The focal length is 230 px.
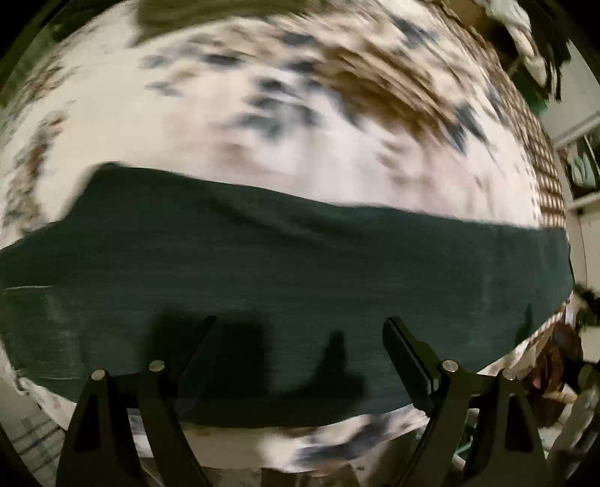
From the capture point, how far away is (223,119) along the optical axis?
0.139 metres

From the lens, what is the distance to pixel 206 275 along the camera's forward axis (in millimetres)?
128

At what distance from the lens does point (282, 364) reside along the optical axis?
0.414 feet

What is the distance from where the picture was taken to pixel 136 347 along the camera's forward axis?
0.117 metres

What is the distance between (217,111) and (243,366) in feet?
0.579

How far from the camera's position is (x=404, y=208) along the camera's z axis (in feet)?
0.467

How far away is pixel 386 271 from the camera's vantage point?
0.450ft

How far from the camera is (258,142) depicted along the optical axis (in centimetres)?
13.9

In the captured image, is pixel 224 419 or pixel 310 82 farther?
pixel 310 82

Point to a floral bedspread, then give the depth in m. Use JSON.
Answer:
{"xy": [233, 124], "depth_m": 0.139}

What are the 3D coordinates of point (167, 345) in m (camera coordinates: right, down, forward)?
(-0.085, 0.058, 0.119)

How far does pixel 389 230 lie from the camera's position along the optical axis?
140 mm

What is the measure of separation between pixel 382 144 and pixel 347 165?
34 mm

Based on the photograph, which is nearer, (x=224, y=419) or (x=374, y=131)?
(x=224, y=419)

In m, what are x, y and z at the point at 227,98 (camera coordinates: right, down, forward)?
(-0.057, -0.119, 0.140)

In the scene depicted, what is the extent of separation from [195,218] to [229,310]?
0.059 metres

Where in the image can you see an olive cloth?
(195, 14)
